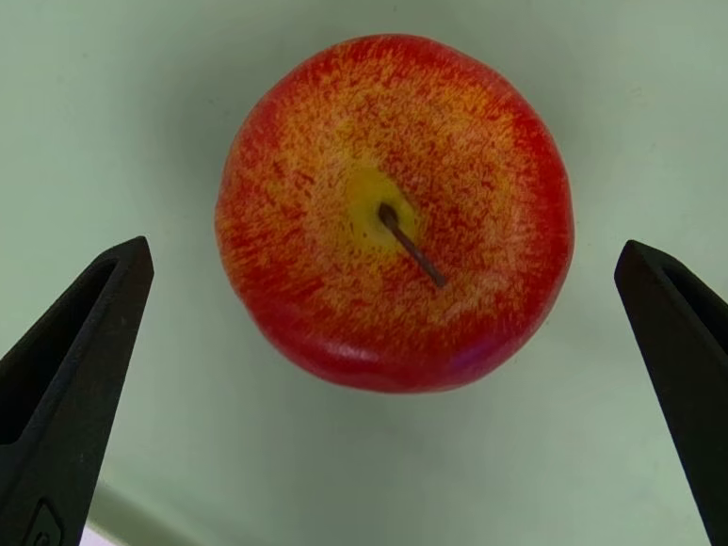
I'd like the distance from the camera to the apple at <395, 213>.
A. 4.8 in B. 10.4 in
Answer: A
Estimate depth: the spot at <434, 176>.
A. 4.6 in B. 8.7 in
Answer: A
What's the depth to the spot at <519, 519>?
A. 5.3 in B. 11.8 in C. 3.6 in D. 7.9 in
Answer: D
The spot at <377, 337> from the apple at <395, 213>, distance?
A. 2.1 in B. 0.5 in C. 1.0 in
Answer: C
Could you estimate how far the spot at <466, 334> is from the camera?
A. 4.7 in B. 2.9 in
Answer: A
